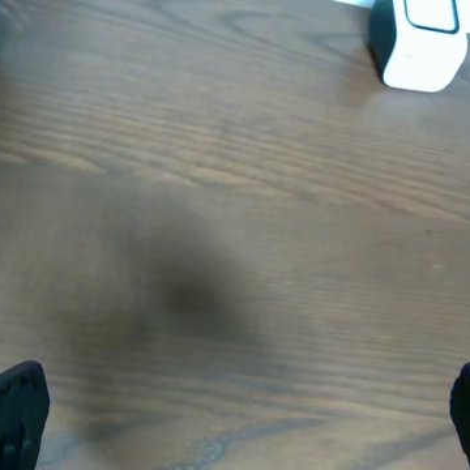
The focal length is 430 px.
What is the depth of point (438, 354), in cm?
32.8
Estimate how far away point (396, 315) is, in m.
0.338
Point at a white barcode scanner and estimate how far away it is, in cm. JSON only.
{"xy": [418, 34], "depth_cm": 45.1}
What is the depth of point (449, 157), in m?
0.456
